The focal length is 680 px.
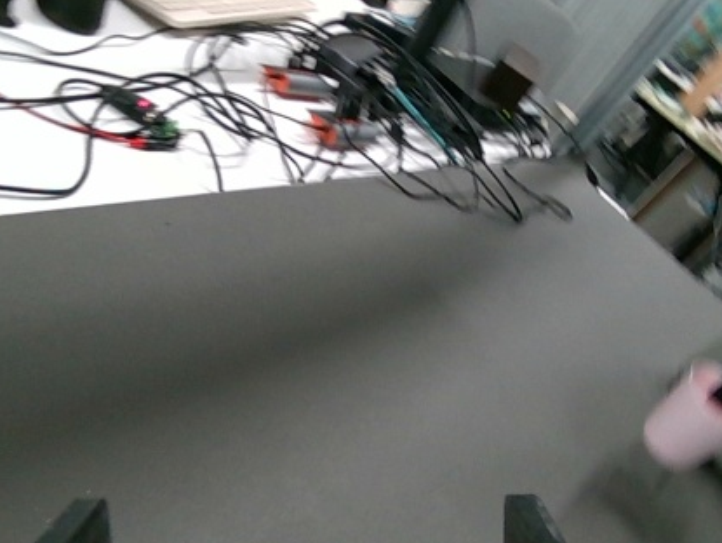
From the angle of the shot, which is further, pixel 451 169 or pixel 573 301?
pixel 451 169

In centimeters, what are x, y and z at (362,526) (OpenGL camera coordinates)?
(0.1, -18.2, -47.7)

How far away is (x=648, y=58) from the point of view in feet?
4.21

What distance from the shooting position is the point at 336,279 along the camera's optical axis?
68.2 centimetres

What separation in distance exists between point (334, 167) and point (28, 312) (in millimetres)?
472

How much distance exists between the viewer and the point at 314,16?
4.111 ft

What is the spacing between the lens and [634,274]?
3.711 ft

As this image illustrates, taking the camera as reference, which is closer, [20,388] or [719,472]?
[20,388]

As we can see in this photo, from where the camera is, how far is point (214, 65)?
0.90 meters

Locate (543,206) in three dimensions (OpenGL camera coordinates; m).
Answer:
(0.306, 0.109, -1.136)

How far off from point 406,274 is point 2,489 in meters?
0.48

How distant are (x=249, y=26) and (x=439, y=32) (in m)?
0.29

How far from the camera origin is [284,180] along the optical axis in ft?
2.57

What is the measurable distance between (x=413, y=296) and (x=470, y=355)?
3.46 inches

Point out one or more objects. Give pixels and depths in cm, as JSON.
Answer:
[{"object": "cup", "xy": [695, 420], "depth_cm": 64.5}]

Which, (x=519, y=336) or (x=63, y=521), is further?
(x=519, y=336)

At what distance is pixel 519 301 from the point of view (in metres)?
0.85

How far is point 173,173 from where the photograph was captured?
2.230 ft
